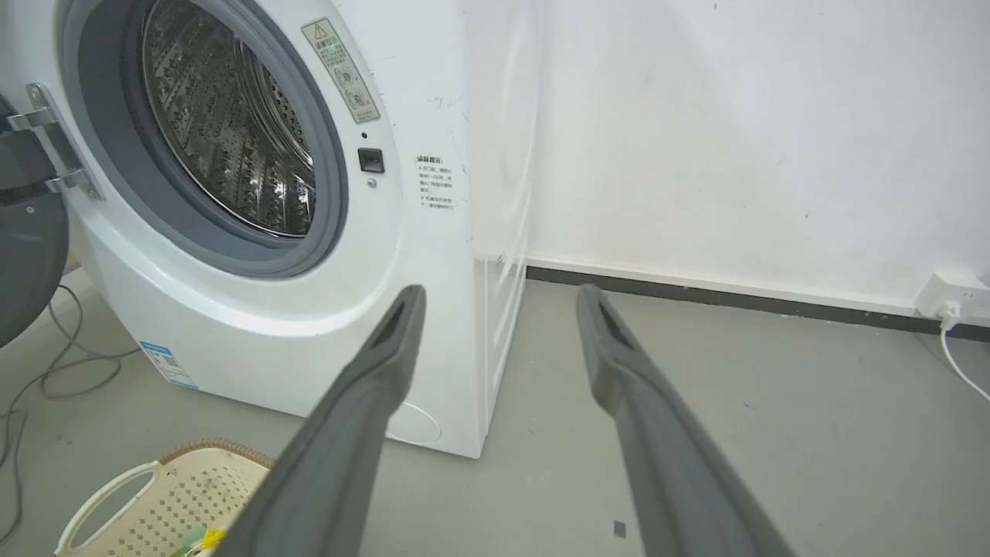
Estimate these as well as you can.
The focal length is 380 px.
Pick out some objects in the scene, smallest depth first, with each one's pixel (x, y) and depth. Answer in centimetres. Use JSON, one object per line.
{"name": "beige laundry basket", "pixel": [206, 483], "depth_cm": 49.6}
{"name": "white washing machine", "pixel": [248, 186], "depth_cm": 58.5}

